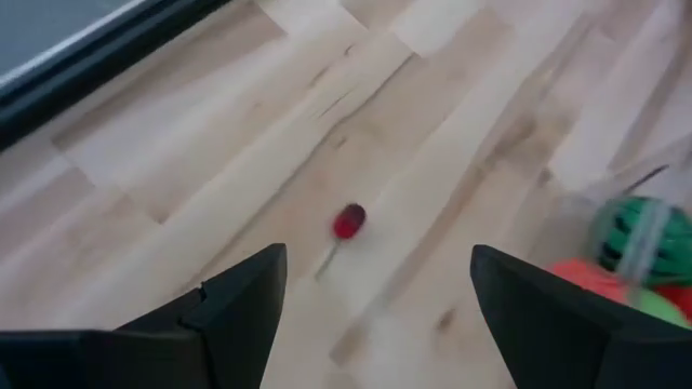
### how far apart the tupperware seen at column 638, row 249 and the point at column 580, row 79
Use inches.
6.9

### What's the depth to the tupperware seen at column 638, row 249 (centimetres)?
22.6

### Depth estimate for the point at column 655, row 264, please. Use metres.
0.222

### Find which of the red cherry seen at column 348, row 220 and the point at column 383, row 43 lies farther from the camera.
point at column 383, row 43

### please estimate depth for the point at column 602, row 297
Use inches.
2.8

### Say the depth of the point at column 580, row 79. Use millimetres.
322

